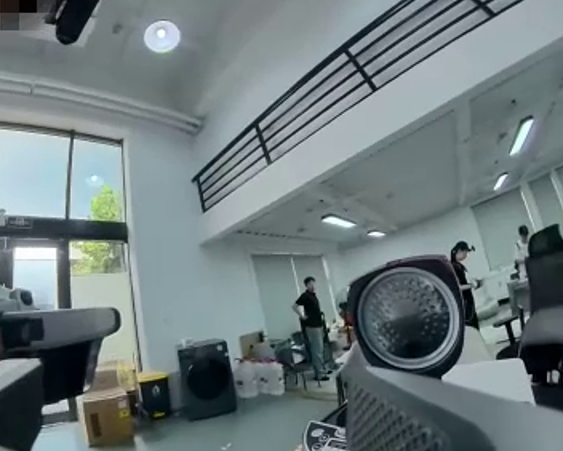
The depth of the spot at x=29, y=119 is 2.32 m.
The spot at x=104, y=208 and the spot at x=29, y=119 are 2.04 m apart.
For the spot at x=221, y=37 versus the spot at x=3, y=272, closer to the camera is the spot at x=3, y=272.
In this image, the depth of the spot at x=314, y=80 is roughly 3.08 m.
